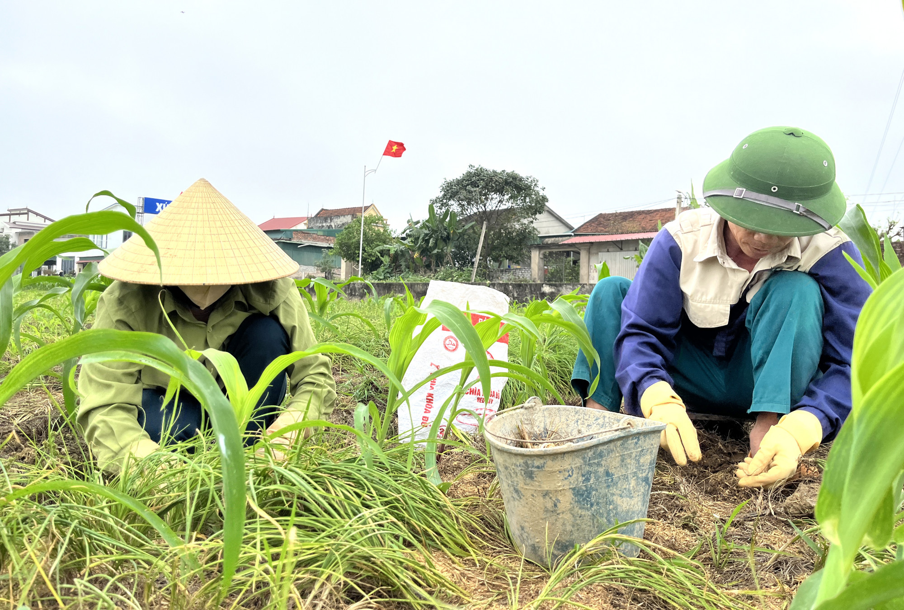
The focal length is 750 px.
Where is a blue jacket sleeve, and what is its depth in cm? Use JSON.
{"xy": [836, 337], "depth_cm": 168.5}
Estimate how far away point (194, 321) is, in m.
1.796
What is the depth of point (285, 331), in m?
1.864
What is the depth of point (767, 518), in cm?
147.0
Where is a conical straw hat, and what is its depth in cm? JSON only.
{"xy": [200, 245], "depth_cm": 166.1}
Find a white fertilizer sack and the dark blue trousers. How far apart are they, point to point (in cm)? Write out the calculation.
White fertilizer sack: pixel (449, 356), depth ≈ 209.0 cm
Dark blue trousers: pixel (252, 364), depth ≈ 182.4 cm
Difference across the image ≈ 47.8 cm
Depth difference = 209.0 - 182.4 = 26.6 cm
Straight-line distance = √(difference across the image² + depth difference²) = √(47.8² + 26.6²) = 54.7 cm
